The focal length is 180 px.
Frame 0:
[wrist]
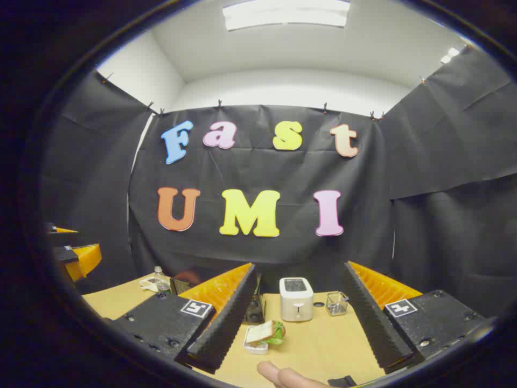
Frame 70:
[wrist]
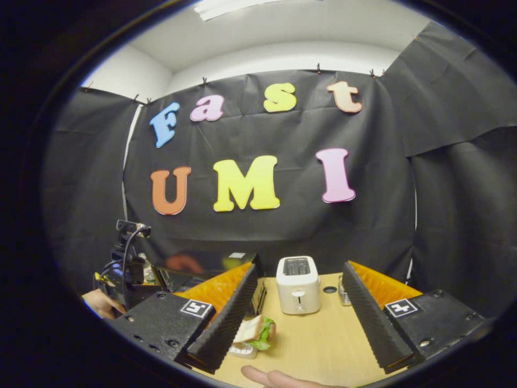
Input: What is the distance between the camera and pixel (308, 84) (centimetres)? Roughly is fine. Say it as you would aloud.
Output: Eighty-eight centimetres.
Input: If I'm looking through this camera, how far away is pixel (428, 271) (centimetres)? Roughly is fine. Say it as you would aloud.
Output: Forty-two centimetres.
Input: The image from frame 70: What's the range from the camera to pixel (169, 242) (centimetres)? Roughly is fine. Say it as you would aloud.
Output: Ninety-five centimetres.
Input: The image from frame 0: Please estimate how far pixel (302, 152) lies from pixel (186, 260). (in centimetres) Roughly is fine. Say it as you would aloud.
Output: One hundred ten centimetres.
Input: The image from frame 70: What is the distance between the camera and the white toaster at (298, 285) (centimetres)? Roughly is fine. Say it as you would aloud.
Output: Thirty-nine centimetres.
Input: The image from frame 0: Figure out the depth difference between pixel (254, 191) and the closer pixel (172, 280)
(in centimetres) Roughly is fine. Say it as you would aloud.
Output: Fifty-five centimetres.
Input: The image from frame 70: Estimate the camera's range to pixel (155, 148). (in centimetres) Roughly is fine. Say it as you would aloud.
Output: One hundred five centimetres.
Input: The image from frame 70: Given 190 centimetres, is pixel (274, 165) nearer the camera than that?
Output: Yes.
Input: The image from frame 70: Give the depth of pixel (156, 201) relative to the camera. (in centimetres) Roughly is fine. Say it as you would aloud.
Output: One hundred centimetres.
